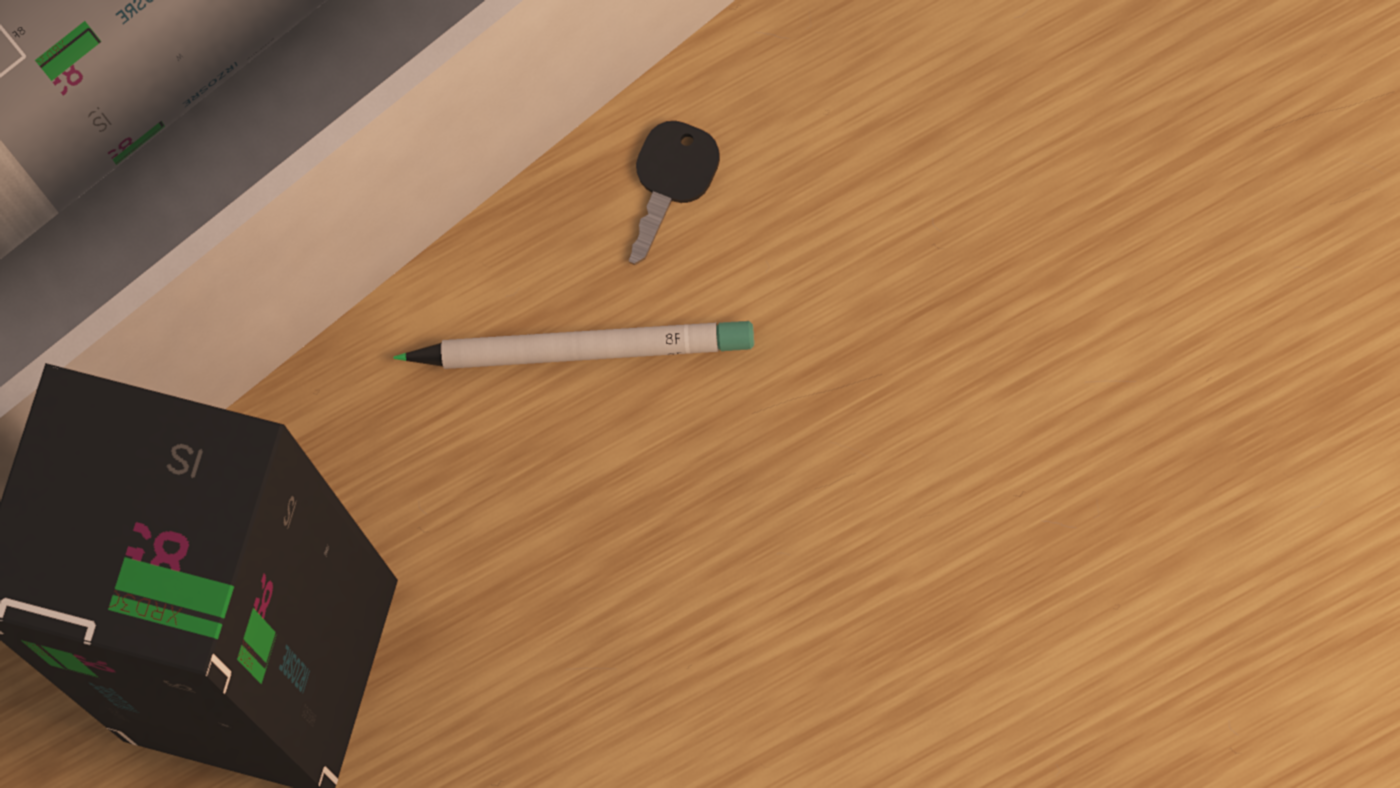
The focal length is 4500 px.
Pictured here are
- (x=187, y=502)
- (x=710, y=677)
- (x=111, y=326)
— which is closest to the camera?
(x=187, y=502)

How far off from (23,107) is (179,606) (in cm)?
22.8

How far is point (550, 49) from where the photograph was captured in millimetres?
1317

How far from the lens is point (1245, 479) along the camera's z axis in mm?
1341

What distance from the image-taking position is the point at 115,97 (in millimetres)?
1336

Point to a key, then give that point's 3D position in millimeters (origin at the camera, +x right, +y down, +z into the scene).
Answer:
(672, 175), at (-8, -67, 1377)

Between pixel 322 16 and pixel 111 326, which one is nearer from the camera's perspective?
pixel 111 326

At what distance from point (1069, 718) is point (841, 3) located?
23.4 cm

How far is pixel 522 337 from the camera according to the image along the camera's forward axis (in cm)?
136.3

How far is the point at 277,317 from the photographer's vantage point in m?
1.341

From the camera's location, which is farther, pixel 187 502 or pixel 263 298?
pixel 263 298

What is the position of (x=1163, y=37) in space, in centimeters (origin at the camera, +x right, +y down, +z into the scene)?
(14.2, -10.9, 137.7)

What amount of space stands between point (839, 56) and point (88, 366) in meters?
0.263

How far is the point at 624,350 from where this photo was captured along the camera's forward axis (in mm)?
1360

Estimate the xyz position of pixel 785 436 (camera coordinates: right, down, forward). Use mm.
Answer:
(26, 13, 1356)

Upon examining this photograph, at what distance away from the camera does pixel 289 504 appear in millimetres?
1197

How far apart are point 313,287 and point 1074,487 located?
23.5cm

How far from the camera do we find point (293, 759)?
1277 mm
